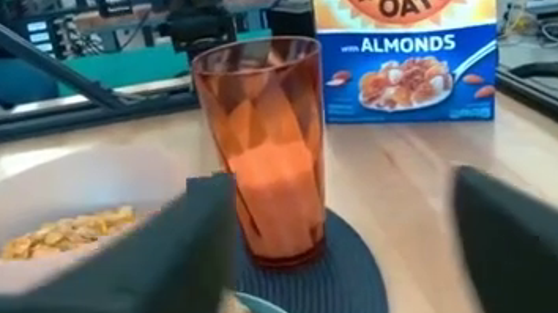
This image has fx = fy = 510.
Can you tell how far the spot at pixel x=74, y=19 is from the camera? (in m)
2.02

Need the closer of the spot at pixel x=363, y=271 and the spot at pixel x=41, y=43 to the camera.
spot at pixel x=363, y=271

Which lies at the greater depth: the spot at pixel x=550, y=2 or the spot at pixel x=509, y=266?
spot at pixel x=550, y=2

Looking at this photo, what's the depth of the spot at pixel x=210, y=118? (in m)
0.35

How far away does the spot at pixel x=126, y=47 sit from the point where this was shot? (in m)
2.09

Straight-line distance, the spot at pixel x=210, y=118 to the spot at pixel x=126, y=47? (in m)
1.89

